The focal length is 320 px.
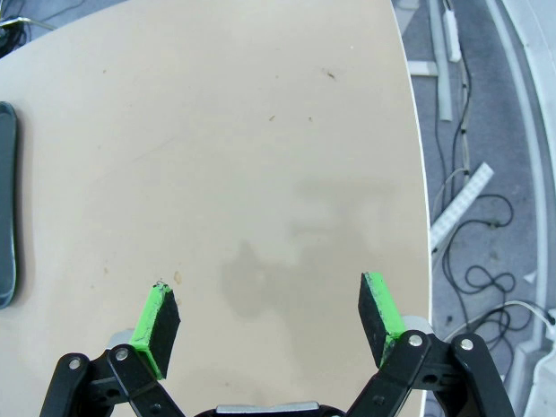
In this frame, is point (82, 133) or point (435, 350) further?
point (82, 133)

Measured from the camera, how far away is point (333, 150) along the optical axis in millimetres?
276

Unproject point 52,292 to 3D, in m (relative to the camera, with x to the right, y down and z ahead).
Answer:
(-0.252, 0.093, 0.292)

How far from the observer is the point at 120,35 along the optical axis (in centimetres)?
29.7

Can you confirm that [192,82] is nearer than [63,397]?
No

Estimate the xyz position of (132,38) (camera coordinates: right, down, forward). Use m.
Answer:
(-0.159, -0.187, 0.296)

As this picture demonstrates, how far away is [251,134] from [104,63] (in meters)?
0.193

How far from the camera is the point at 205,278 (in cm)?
28.0

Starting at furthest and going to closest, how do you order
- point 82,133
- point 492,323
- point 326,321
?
point 492,323, point 82,133, point 326,321

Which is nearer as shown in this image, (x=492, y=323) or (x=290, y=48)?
(x=290, y=48)

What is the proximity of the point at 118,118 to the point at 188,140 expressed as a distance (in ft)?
0.276

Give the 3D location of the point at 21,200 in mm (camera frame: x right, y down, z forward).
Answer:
(-306, -11, 300)

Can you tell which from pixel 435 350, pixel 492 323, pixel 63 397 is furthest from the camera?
pixel 492 323

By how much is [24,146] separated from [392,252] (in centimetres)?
42.3

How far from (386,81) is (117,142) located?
0.265 metres

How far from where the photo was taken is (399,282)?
268 mm

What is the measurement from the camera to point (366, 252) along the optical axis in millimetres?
271

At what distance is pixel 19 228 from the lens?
299 millimetres

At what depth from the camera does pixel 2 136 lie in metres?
0.304

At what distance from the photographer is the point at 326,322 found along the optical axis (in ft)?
0.889

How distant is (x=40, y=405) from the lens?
0.289 m

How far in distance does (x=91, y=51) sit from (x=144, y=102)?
0.376 feet

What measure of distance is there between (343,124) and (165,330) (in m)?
0.227
